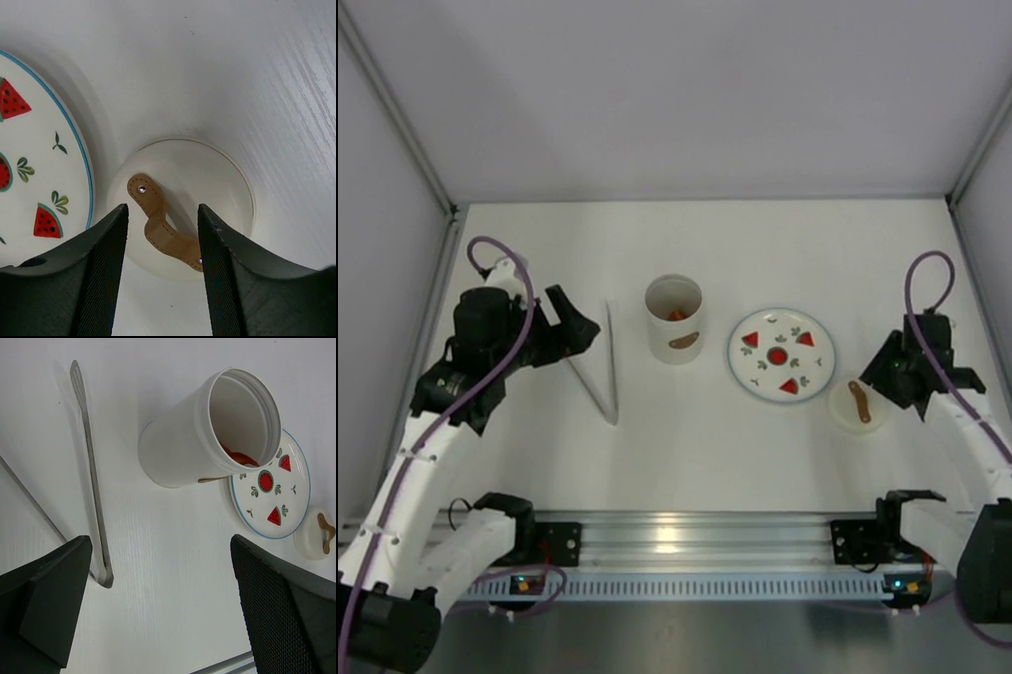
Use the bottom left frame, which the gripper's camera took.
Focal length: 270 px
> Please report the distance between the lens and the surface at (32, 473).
30.7 cm
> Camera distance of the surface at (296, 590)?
7.9 cm
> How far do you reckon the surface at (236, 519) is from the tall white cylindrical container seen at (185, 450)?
21.2 cm
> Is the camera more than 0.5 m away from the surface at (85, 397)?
nope
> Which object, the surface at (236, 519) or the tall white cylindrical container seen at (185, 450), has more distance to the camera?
the surface at (236, 519)
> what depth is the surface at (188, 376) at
43.2 cm
